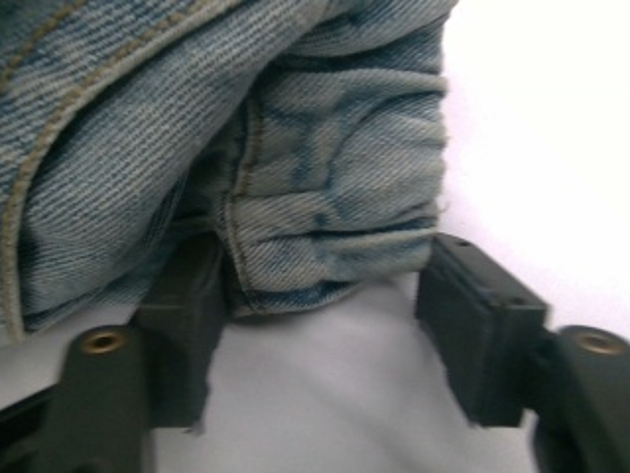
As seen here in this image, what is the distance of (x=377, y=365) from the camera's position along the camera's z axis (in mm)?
129

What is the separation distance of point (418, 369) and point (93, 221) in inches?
3.69

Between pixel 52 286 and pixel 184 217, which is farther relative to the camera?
pixel 184 217

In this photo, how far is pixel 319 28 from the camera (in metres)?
0.072

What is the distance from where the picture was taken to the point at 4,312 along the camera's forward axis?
7.2 cm

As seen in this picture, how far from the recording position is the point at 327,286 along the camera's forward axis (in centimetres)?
10.3

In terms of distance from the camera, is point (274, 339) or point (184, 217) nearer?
point (184, 217)

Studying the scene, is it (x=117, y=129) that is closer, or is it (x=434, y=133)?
(x=117, y=129)

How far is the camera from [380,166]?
8.5 cm

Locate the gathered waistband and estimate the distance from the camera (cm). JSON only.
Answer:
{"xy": [341, 219], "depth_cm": 9.0}

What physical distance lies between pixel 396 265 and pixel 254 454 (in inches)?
2.61

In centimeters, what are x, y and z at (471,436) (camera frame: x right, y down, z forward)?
(3.8, 4.9, 10.6)

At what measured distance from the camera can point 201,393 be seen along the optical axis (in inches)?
2.99

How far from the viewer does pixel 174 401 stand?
0.072m

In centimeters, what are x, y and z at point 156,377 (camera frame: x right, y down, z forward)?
(-2.7, 2.4, 7.0)

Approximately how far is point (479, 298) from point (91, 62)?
72mm

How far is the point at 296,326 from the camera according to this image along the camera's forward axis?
0.418 feet
